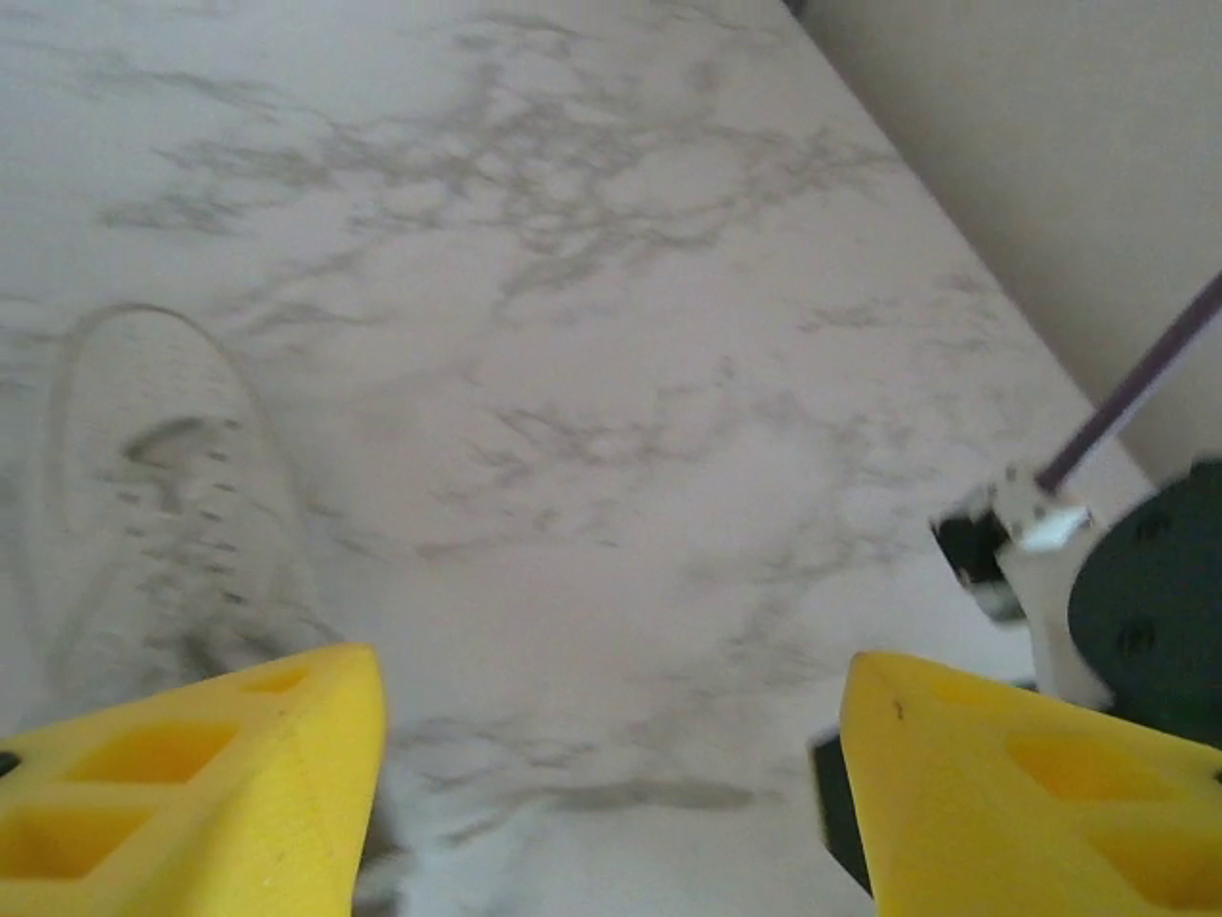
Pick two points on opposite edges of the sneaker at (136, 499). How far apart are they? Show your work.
Physical size ≈ 8.6 cm
Edges: (44, 525), (281, 459)
Size in the image = sqrt((281 - 44)^2 + (525 - 459)^2) = 246 px
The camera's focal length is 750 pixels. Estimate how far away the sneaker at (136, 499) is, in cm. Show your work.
Depth = focal length * physical size / size in the image = 750 * 8.6 / 246 = 26.2 cm
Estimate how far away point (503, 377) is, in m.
0.39
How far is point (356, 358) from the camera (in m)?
0.37
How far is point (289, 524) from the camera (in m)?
0.27
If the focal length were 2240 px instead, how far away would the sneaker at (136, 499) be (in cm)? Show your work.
Depth = focal length * physical size / size in the image = 2240 * 8.6 / 246 = 78.3 cm
